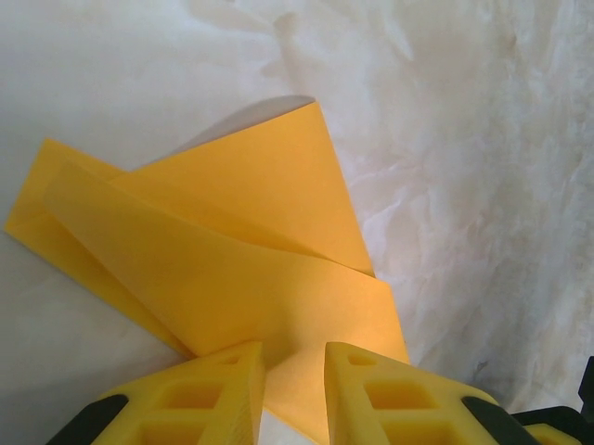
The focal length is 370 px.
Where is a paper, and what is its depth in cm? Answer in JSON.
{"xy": [224, 245], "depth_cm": 8.3}
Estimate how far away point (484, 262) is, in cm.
16.8
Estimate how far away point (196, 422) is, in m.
0.058
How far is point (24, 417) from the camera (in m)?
0.065
